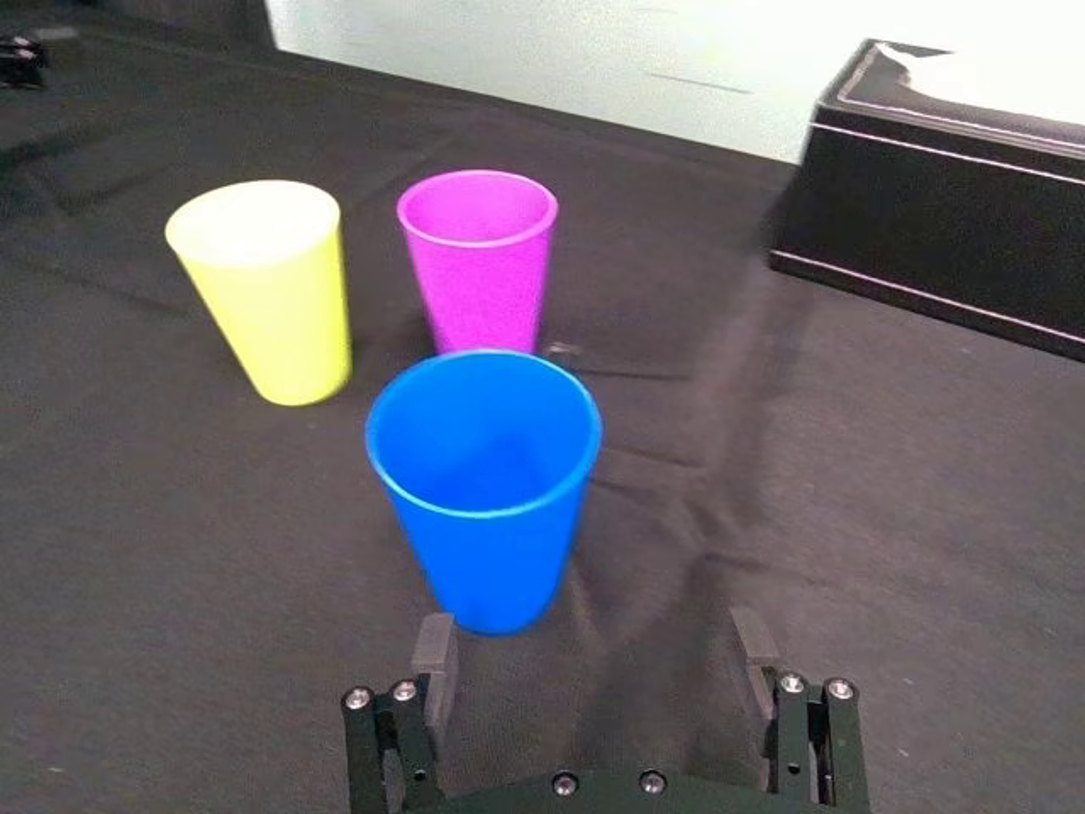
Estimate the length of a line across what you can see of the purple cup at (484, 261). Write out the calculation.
Physical size ≈ 5.5 cm
Endpoints: (412, 261), (548, 261)
Apparent size = 548 − 412 = 136 px
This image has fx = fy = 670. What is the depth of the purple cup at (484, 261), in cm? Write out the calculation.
Distance = focal length × physical size / apparent size = 670 × 5.5 / 136 = 27.1 cm
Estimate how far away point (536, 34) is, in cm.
79.7
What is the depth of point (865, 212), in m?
0.345
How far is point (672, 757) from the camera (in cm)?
20.4
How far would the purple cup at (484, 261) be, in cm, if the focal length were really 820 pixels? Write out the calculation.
Distance = focal length × physical size / apparent size = 820 × 5.5 / 136 = 33.2 cm
